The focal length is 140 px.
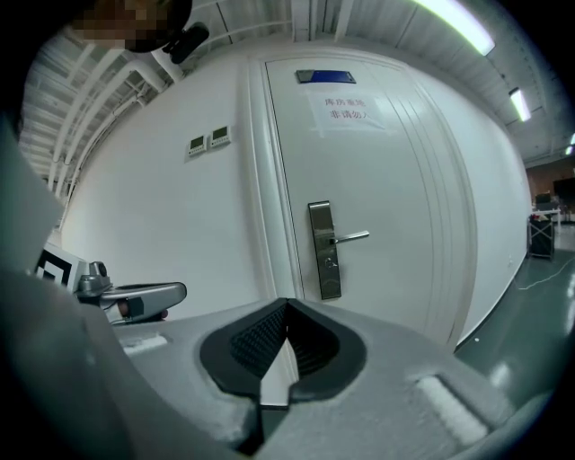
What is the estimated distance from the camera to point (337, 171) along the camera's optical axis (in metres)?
0.43

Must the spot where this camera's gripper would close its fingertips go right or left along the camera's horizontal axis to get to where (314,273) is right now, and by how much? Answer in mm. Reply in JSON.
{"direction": "right", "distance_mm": 94}

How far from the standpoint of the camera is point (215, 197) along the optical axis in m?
0.45

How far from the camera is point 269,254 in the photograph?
43.9 cm

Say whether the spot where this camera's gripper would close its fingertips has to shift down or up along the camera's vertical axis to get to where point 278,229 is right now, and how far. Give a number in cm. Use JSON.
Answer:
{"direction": "up", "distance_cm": 5.2}

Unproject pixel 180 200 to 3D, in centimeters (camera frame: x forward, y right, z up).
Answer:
(45.7, -43.5, 11.5)

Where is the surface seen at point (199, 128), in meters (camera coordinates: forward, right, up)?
(0.453, -0.389, 0.447)

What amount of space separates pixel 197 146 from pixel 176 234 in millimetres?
372

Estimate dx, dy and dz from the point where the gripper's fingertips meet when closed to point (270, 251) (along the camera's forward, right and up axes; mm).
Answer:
(333, -50, -19)

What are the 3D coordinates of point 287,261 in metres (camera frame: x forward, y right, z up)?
(0.439, -0.001, -0.107)

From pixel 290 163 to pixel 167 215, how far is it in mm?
543

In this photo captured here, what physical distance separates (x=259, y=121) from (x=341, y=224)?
49.1cm

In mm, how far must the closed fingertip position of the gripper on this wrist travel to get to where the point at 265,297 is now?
394

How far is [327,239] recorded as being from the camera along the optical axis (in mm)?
431

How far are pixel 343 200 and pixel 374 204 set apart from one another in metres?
0.12

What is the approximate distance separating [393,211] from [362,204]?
131 mm

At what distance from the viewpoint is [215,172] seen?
0.45m

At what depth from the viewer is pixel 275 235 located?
1.437 ft

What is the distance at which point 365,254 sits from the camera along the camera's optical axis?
42.7 cm

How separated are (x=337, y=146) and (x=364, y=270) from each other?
453 mm

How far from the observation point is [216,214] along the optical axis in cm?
45.1

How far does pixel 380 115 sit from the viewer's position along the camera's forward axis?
16.41 inches
